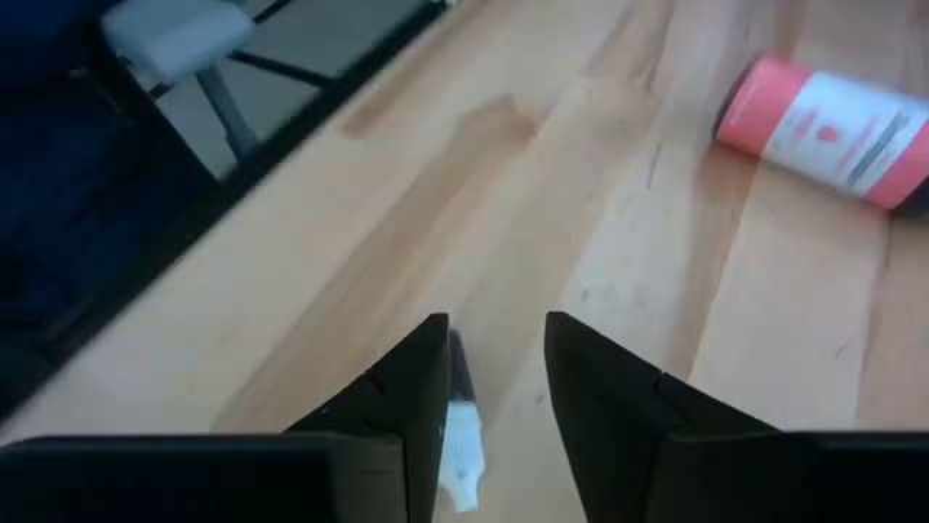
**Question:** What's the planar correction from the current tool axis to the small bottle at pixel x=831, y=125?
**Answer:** 11.8 centimeters to the right and 4.2 centimeters up.

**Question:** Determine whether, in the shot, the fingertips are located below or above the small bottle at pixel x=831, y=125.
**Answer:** Below.

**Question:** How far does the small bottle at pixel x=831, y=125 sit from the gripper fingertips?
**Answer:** ~14.6 centimeters.

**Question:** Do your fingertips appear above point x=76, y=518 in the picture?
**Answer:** Yes.

